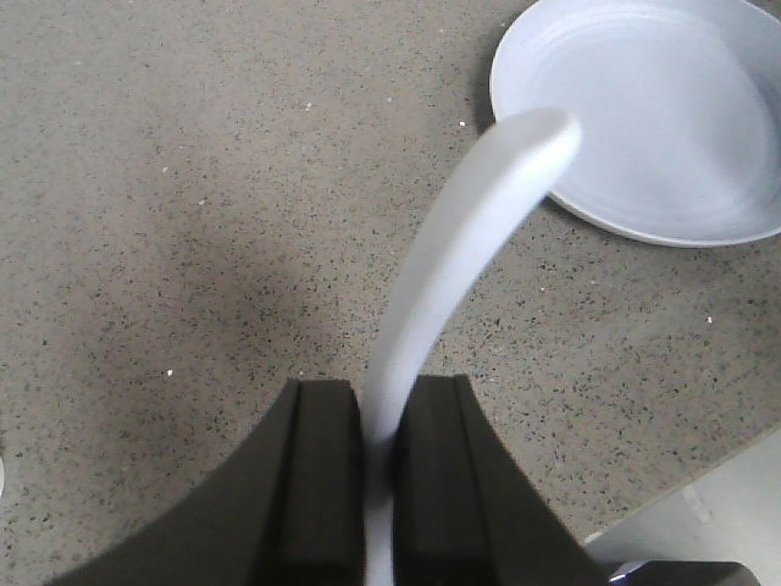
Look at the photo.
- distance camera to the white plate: 40.8 cm
